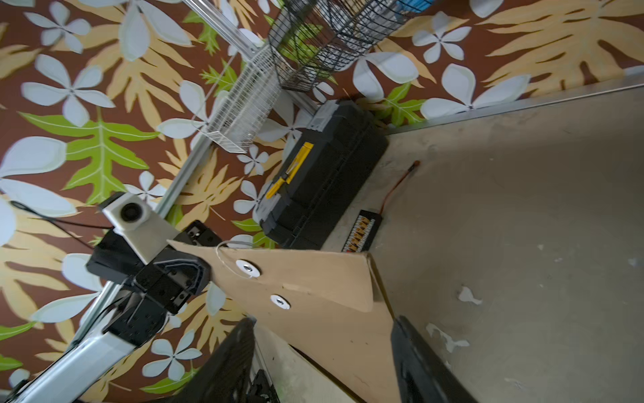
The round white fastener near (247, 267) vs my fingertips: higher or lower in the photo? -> higher
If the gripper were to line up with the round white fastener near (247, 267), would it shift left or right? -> left
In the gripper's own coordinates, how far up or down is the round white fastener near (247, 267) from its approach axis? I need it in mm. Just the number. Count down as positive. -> 54
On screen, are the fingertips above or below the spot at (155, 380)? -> above
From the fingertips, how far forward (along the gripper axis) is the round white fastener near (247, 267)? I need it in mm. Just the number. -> 94
